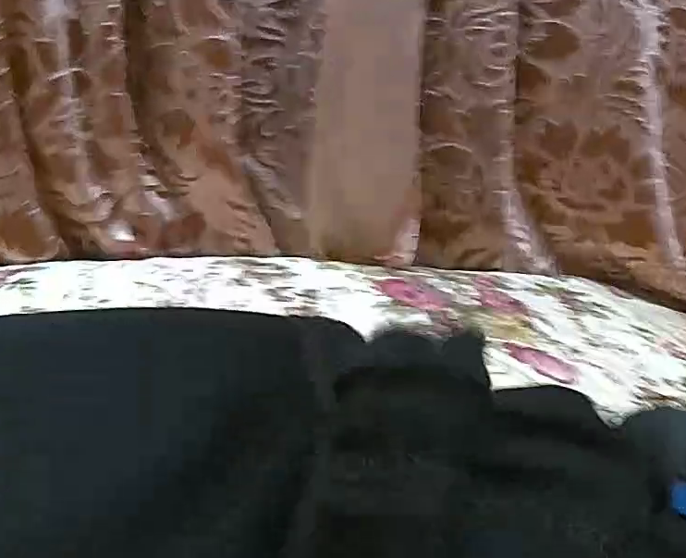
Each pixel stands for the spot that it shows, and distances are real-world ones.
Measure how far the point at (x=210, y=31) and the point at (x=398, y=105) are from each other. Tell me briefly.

Somewhere around 18 cm.

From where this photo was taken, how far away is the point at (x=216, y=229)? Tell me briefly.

Close to 58 cm.

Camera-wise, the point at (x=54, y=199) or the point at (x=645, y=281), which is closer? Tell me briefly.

The point at (x=54, y=199) is the nearer one.

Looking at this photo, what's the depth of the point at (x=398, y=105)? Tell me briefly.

It's 52 cm away.

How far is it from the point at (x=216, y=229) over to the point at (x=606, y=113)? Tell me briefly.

It's about 46 cm.

